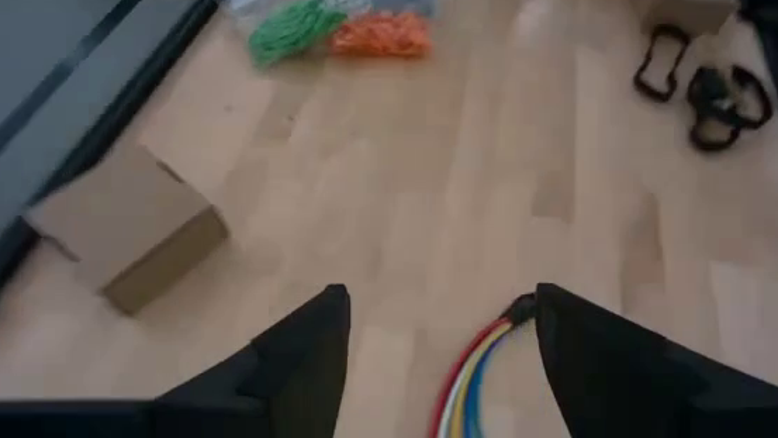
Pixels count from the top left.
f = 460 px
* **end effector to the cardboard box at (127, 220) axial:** 9.1 inches
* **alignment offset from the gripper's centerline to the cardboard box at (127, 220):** left: 8.9 inches and down: 2.4 inches
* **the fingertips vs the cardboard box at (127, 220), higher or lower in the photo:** lower
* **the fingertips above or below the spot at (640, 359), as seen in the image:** above
